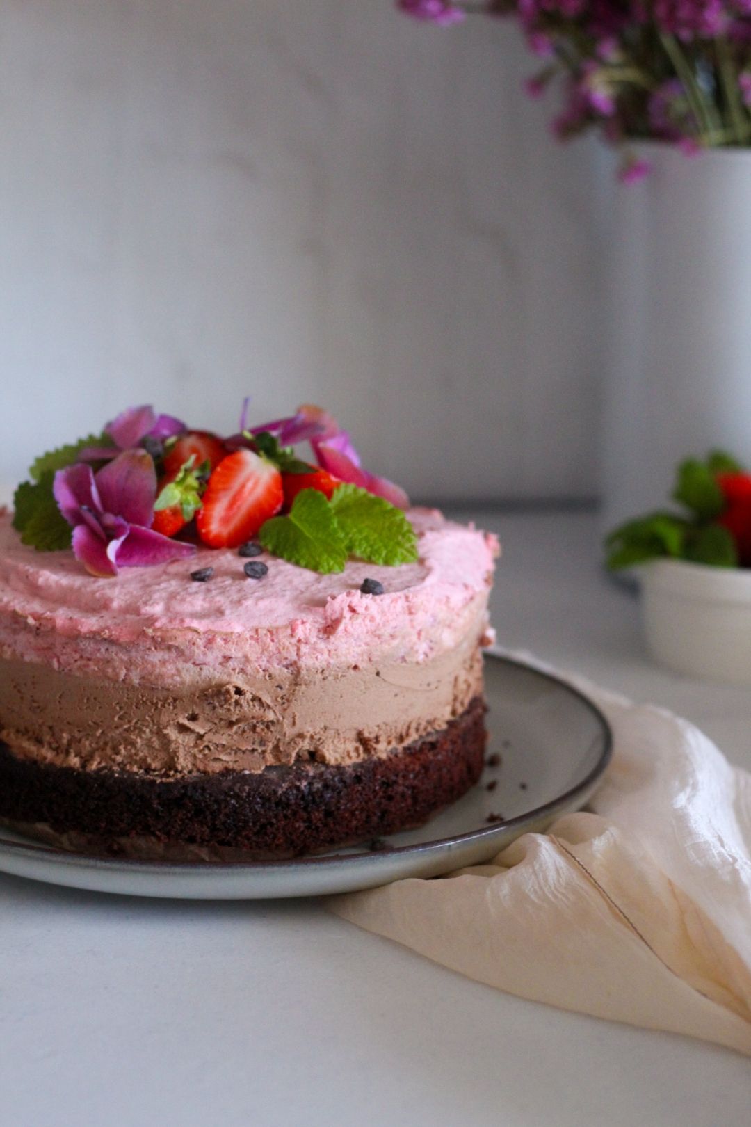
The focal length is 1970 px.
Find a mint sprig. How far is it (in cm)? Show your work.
Pixel: (340, 531)
Opposite edges: (260, 530), (414, 531)
Apparent span = √((414 - 260)² + (531 - 530)²) = 154 px
True span ≈ 5.1 cm
Distance from the camera = focal length × true span / apparent span = 1970 × 5.1 / 154 = 65.2 cm
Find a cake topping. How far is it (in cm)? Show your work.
Pixel: (213, 494)
Opposite edges: (17, 492), (405, 501)
Apparent span = √((405 - 17)² + (501 - 492)²) = 388 px
True span ≈ 13.0 cm
Distance from the camera = focal length × true span / apparent span = 1970 × 13.0 / 388 = 66.0 cm
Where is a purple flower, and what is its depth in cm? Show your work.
Pixel: (332, 450)
Opposite edges: (275, 419), (407, 504)
Apparent span = √((407 - 275)² + (504 - 419)²) = 157 px
True span ≈ 5.6 cm
Distance from the camera = focal length × true span / apparent span = 1970 × 5.6 / 157 = 70.3 cm
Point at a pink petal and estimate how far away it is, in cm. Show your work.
Pixel: (356, 471)
Opposite edges: (318, 443), (407, 507)
Apparent span = √((407 - 318)² + (507 - 443)²) = 110 px
True span ≈ 3.9 cm
Distance from the camera = focal length × true span / apparent span = 1970 × 3.9 / 110 = 69.8 cm
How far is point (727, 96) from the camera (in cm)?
90.3
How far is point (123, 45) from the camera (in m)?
1.045
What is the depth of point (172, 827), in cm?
62.2
